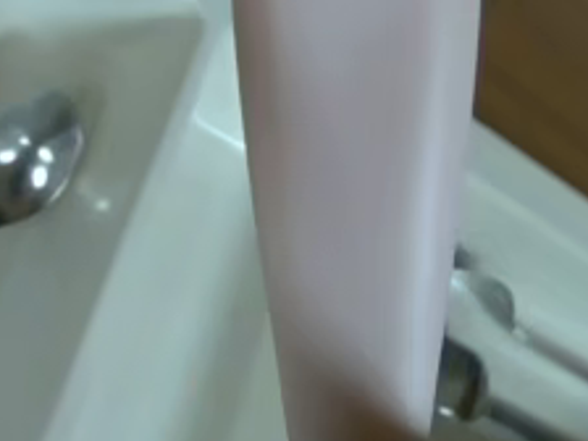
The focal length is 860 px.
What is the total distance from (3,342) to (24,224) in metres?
0.04

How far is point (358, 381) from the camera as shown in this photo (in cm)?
8.7

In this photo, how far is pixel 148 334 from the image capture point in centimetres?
26.6

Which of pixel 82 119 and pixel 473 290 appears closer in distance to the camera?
pixel 82 119

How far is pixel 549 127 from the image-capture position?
0.39m

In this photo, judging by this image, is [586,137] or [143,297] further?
[586,137]

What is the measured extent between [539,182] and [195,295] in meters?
0.13

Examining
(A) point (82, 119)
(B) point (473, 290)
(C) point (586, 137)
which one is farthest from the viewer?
(C) point (586, 137)

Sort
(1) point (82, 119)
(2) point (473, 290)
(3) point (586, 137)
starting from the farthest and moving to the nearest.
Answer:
(3) point (586, 137), (2) point (473, 290), (1) point (82, 119)

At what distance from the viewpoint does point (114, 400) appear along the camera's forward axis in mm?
256

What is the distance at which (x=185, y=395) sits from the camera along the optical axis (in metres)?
0.27

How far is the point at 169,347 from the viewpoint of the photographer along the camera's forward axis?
269mm

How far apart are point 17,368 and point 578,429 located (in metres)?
0.24

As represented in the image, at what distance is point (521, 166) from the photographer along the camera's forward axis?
301 millimetres

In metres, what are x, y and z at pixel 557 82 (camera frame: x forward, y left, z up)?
(0.403, -0.128, 0.067)

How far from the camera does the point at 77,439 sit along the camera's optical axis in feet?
0.82

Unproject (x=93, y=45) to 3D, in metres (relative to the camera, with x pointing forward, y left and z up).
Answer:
(0.255, 0.058, 0.051)

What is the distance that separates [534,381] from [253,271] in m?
0.14

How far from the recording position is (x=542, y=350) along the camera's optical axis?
1.158ft

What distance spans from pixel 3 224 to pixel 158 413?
72 mm

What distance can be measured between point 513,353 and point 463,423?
0.146ft

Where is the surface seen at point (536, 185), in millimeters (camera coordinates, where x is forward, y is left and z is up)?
(303, -88, 13)
